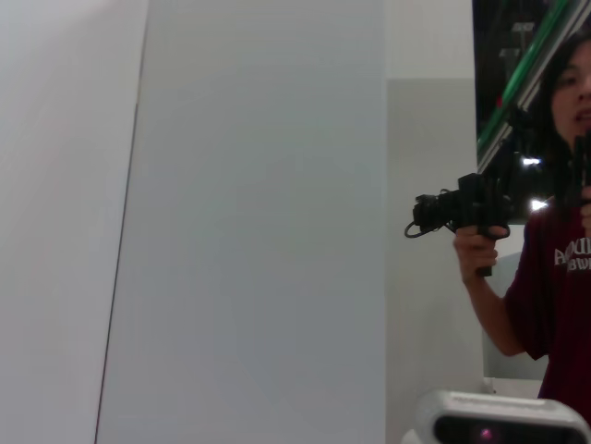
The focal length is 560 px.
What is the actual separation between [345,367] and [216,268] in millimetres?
226

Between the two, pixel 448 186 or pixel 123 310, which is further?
pixel 448 186

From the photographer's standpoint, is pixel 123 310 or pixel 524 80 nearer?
pixel 123 310

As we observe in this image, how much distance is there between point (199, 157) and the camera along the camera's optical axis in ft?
2.761

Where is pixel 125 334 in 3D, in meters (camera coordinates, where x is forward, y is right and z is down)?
(0.781, -0.226, 0.152)

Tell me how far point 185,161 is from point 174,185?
4.0cm

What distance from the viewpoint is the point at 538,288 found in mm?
1130

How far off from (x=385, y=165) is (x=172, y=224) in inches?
12.86

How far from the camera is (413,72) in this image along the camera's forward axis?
2.064 m

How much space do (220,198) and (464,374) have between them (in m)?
1.259

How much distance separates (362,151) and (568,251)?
50.2cm

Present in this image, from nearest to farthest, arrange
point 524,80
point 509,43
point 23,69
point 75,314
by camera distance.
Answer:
point 23,69 < point 75,314 < point 524,80 < point 509,43

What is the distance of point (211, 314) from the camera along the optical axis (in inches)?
30.94

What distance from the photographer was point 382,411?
0.757 m

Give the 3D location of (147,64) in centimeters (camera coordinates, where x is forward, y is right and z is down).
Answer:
(88.0, -22.0, -24.9)

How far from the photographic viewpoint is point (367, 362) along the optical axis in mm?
771

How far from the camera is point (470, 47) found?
6.750ft

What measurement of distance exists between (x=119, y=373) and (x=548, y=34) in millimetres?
3221

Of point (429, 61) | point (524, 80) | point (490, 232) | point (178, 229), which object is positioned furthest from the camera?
point (524, 80)

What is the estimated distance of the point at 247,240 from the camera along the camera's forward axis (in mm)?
811

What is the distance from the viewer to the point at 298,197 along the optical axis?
0.826 metres

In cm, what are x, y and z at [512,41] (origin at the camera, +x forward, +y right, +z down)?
(473.1, 186.2, -152.6)
